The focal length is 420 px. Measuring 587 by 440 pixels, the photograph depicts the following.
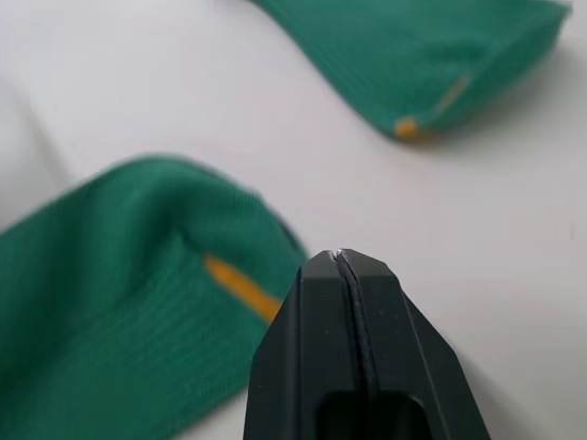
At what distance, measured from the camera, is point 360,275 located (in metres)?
0.08

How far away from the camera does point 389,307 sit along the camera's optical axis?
0.07 m

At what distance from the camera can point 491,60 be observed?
0.14m

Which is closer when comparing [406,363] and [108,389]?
[406,363]

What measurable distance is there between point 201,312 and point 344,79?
104 millimetres

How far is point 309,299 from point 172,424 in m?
0.06

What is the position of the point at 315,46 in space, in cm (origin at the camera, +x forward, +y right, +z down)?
(17.9, 1.0, -7.5)

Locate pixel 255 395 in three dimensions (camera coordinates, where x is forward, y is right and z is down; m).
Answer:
(0.060, -0.006, 0.025)

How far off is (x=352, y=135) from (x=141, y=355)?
3.79 inches

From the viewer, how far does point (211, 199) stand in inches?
4.96

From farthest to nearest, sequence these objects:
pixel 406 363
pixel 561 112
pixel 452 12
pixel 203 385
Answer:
pixel 452 12
pixel 561 112
pixel 203 385
pixel 406 363

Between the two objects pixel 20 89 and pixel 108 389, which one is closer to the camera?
pixel 108 389

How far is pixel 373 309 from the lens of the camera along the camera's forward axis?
0.222ft

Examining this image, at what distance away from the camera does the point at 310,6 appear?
0.19 m

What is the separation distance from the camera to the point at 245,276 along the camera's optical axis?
0.12m

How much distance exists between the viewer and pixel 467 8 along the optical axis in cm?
16.3

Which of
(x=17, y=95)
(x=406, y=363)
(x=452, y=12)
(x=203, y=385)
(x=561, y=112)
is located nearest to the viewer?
(x=406, y=363)

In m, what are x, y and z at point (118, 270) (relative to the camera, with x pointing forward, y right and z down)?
(0.121, -0.050, 0.015)

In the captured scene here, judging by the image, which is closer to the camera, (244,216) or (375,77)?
(244,216)

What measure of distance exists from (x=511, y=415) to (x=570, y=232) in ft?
0.18

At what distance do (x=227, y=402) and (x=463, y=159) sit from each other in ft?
0.33

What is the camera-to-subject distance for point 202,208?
0.411ft

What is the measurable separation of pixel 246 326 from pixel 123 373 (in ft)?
0.12
